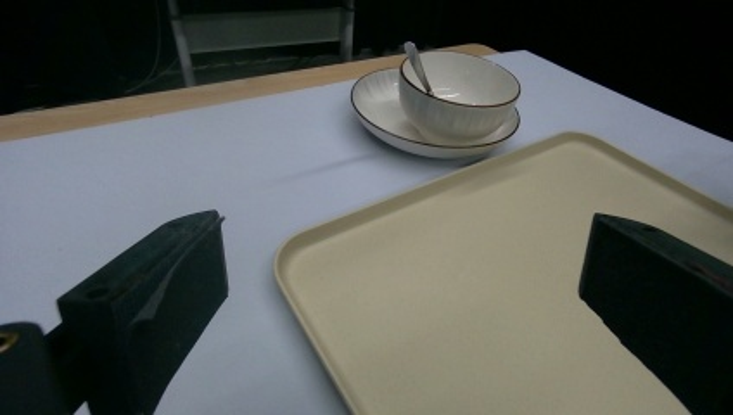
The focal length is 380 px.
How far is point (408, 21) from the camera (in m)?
2.129
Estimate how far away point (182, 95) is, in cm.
47.2
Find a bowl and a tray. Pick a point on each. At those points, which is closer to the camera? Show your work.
Bowl: pixel (458, 114), depth ≈ 32.4 cm
Tray: pixel (429, 282), depth ≈ 26.0 cm
Depths: 26.0 < 32.4
Closer: tray
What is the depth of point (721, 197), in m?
0.368
